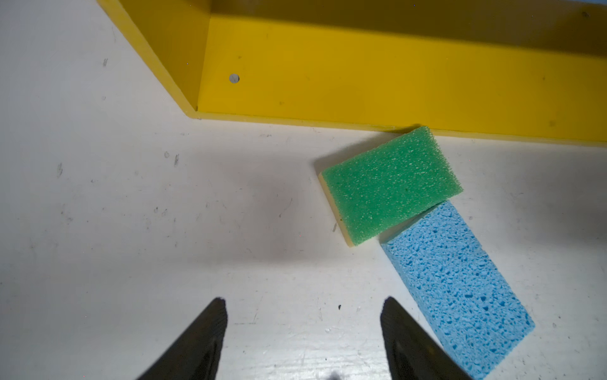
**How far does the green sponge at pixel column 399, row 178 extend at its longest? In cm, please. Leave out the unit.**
11.6

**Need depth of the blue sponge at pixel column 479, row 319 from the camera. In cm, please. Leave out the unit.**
17.8

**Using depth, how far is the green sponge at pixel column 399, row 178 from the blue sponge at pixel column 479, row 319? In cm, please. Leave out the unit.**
12.7

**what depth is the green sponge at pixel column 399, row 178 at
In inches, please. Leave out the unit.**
7.6

